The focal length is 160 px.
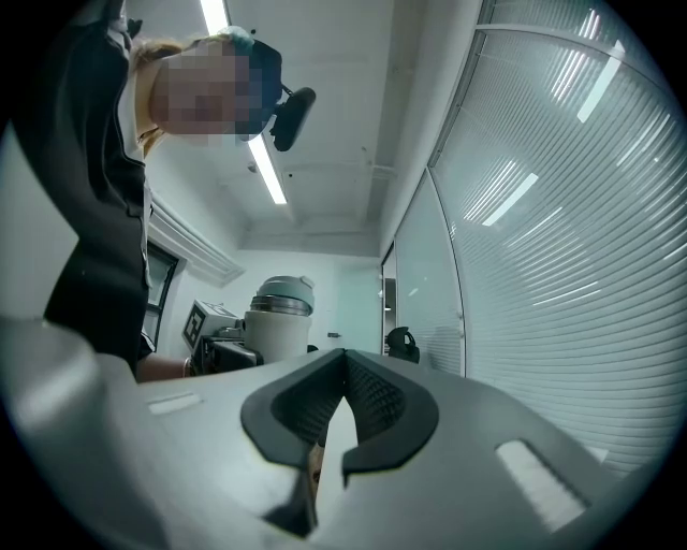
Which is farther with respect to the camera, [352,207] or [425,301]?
[352,207]

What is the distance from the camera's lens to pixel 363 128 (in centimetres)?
165.9

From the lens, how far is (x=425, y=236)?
121.1cm

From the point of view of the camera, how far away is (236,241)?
3038 mm

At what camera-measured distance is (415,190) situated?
54.19 inches

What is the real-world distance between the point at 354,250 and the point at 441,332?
7.727 feet

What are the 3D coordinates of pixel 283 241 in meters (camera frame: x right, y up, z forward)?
(-1.292, 0.640, 3.175)

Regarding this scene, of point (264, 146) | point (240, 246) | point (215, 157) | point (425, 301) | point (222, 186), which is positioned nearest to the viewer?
point (425, 301)

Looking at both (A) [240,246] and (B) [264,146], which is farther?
(A) [240,246]

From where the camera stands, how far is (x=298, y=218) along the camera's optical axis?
3352 mm

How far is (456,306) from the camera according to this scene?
768 millimetres

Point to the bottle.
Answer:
(277, 322)

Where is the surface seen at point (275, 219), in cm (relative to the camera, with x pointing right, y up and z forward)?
(-159.2, 117.3, 334.9)

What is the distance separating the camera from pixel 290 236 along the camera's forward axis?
3.21m

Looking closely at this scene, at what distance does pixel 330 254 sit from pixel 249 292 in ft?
5.58

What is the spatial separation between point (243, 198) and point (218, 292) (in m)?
1.93

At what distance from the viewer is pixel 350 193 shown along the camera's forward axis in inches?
109.01

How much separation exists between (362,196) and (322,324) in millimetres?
2264
